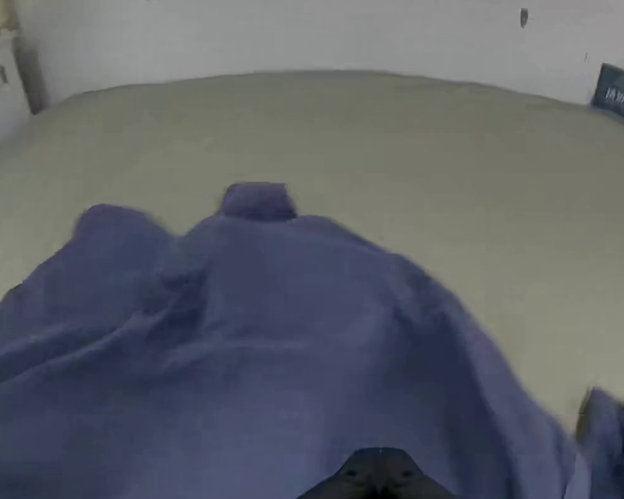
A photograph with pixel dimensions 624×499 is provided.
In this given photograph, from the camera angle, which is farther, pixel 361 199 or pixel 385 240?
pixel 361 199

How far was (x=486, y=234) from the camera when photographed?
25.1 cm

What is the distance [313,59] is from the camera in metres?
0.646

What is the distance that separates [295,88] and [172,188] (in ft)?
0.920

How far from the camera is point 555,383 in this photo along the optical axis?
15.9cm

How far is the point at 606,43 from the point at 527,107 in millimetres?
422

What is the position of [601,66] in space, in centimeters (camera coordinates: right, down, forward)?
(62.7, -45.7, 56.9)

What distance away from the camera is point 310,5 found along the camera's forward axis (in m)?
0.722

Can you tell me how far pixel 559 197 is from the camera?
10.95 inches

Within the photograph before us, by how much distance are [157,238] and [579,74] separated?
89.0cm

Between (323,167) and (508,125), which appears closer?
(323,167)

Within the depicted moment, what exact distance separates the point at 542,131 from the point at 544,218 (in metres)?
0.203

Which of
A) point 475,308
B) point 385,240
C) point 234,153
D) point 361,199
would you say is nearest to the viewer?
point 475,308

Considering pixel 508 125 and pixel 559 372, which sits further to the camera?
pixel 508 125

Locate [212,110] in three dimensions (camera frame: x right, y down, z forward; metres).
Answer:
(-0.151, -0.204, 0.498)

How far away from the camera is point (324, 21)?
0.741m

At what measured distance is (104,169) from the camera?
0.411 m

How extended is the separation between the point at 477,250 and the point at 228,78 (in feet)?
1.879

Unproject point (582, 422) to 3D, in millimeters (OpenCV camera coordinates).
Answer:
(150, 96, 143)

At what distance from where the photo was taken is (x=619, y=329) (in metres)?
0.172

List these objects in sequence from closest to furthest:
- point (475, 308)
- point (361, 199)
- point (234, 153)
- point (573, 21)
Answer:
point (475, 308), point (361, 199), point (234, 153), point (573, 21)

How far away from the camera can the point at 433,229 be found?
26.0 centimetres

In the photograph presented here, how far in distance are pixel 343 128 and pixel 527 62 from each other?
581 mm
